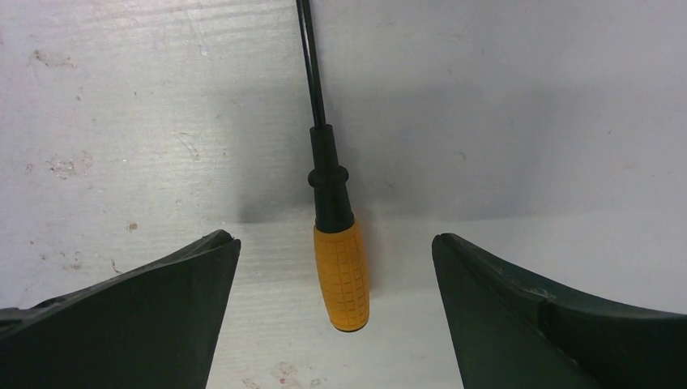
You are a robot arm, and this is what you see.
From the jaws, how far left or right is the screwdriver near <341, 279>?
right: 0.003 m
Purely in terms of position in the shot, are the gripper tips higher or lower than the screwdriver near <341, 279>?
higher
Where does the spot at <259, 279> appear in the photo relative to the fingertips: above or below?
below
